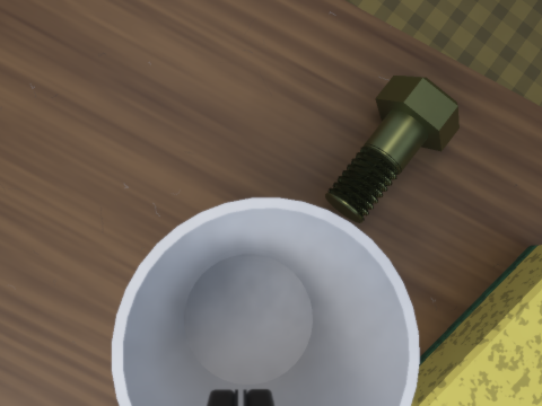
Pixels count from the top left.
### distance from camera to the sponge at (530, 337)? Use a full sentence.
The camera is separated from the sponge at (530, 337) by 22.9 centimeters.

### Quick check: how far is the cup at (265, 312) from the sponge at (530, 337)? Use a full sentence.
The vector from the cup at (265, 312) to the sponge at (530, 337) has a length of 10.3 centimeters.

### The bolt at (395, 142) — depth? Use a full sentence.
The bolt at (395, 142) appears at a camera distance of 24.3 centimeters.

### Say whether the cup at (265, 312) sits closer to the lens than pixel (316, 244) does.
no

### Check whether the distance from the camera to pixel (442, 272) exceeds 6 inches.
yes

